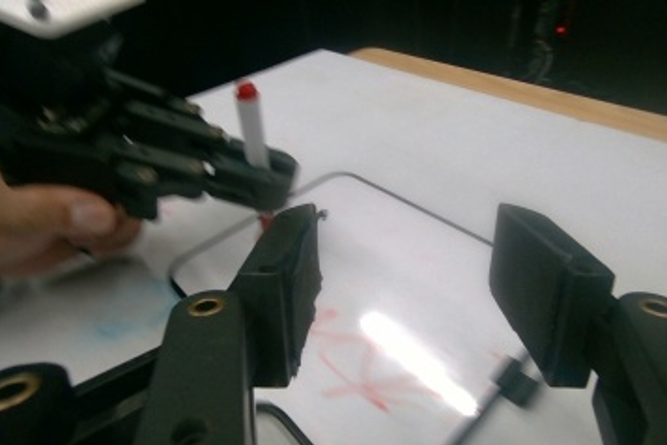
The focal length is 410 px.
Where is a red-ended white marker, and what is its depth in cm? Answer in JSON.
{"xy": [249, 105], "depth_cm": 18.7}
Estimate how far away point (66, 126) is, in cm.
18.1
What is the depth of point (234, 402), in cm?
5.0
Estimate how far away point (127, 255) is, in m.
0.279
